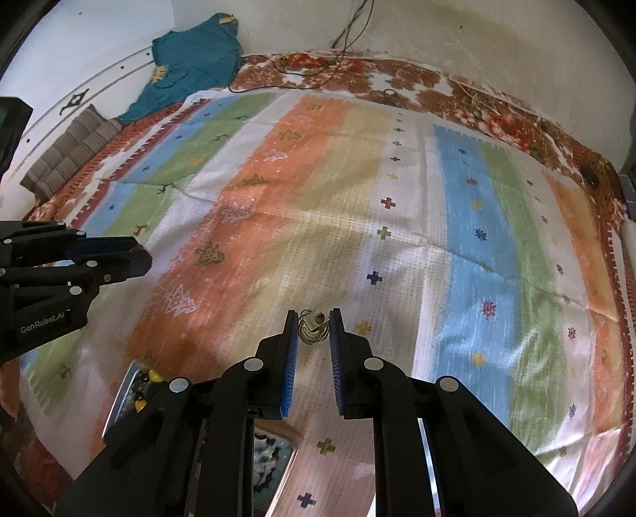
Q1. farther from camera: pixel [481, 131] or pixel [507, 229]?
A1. pixel [481, 131]

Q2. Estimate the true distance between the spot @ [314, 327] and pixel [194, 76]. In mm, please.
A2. 873

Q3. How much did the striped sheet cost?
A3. I can't tell its price from the photo.

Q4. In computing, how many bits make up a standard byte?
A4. A standard byte is made up of eight bits.

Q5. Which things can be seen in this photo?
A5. Striped sheet, patterned floral fabric, teal cloth, grey cushion, dark cable, gripper, metal ring-like object

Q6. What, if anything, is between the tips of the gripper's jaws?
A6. A small metal ring-shaped object

